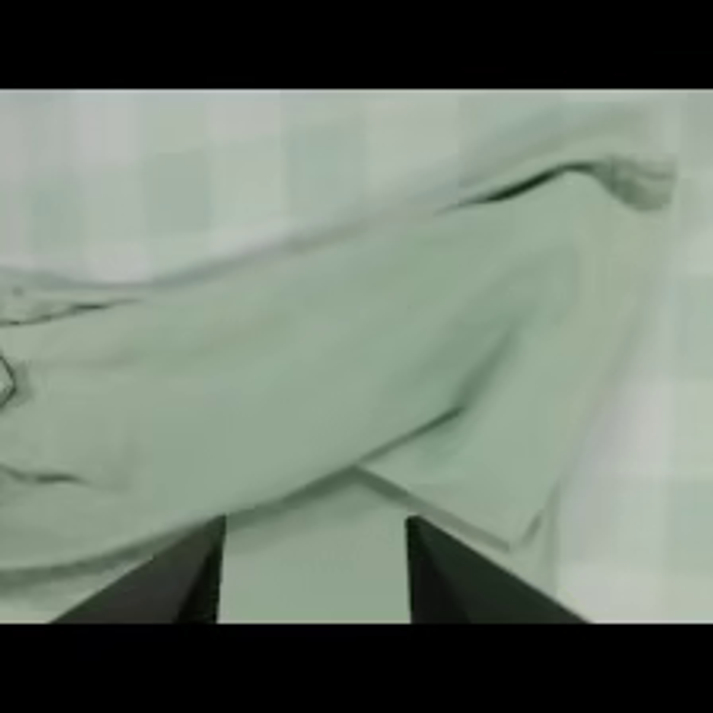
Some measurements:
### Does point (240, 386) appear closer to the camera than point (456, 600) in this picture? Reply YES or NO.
NO

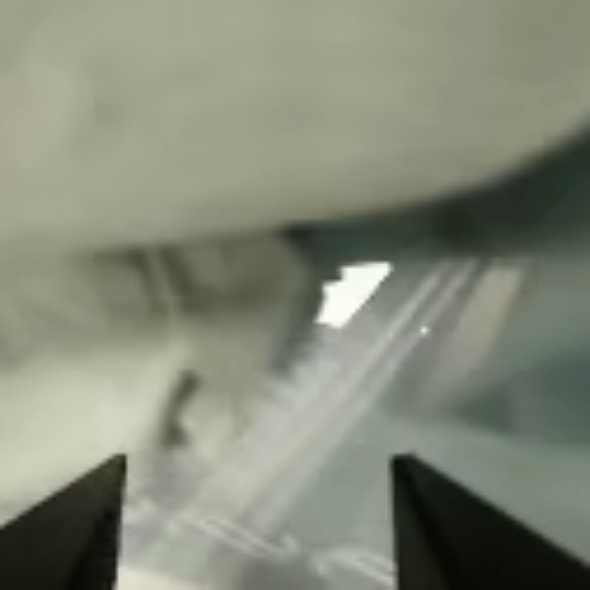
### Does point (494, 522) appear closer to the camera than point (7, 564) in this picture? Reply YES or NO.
NO

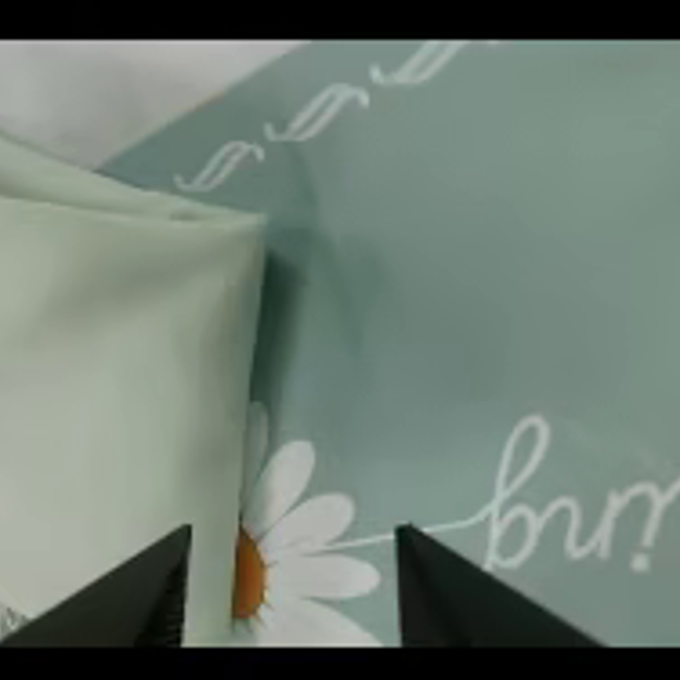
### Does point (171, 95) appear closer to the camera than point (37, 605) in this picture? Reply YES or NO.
YES

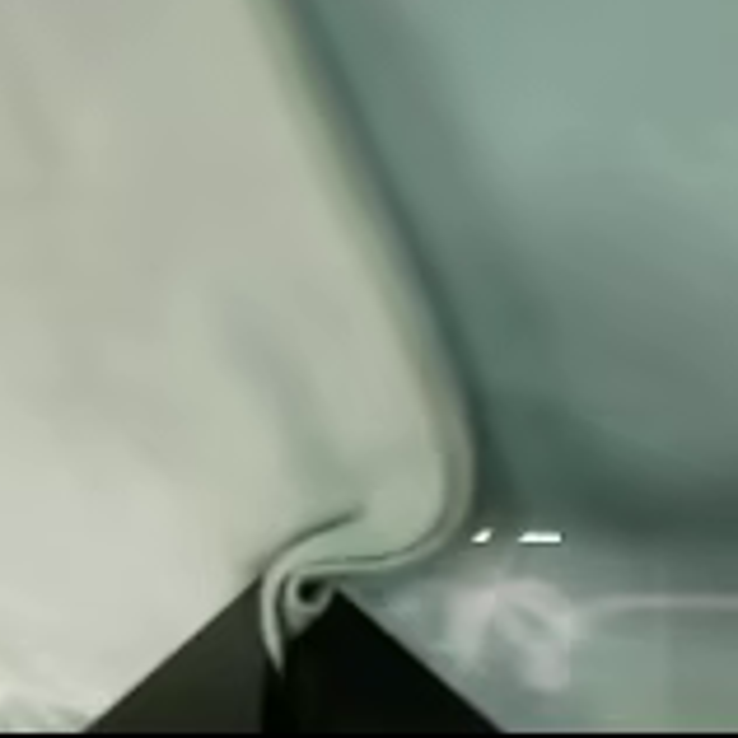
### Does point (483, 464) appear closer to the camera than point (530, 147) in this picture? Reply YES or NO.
NO

